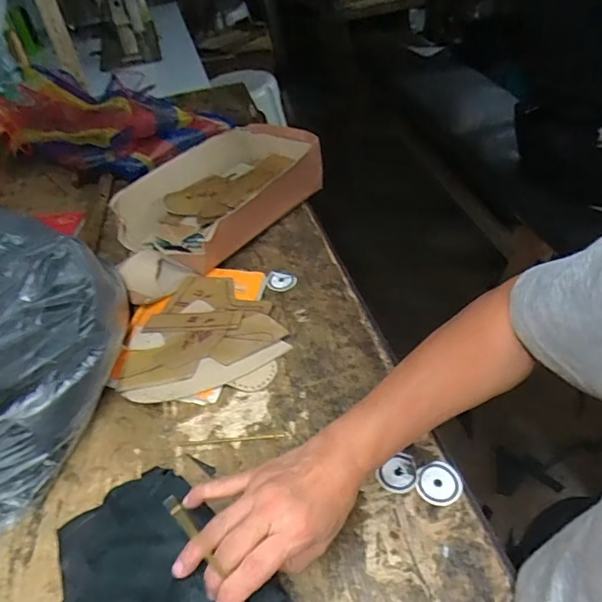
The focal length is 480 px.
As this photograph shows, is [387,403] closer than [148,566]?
No

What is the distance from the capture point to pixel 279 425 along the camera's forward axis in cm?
48.2

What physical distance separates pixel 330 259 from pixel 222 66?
169.7 cm

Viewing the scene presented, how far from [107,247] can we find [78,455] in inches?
14.10

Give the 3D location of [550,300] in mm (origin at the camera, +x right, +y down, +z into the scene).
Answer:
(174, -1, 337)

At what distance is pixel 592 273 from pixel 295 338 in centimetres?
32.8

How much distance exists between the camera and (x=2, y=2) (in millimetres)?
1069

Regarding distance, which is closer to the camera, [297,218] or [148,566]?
[148,566]

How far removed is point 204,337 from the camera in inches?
21.62

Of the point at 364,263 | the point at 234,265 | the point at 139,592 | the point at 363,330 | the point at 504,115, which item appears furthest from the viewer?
the point at 364,263

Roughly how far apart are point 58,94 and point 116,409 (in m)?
0.672

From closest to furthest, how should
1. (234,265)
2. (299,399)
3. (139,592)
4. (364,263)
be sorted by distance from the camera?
(139,592) → (299,399) → (234,265) → (364,263)

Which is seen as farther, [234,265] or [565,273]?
[234,265]

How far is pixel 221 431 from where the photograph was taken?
1.588ft

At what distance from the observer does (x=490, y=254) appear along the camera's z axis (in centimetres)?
193.6

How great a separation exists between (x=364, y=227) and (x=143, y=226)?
1.221m

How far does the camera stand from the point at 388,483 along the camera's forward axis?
1.409 feet

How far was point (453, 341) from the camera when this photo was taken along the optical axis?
38.8cm

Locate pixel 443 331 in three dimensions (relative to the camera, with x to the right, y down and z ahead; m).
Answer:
(0.119, 0.026, 0.401)

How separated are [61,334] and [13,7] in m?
1.656

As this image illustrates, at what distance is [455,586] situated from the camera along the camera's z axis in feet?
1.203

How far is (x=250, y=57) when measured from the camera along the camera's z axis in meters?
2.120

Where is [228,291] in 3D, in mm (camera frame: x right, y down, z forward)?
(-93, -12, 613)
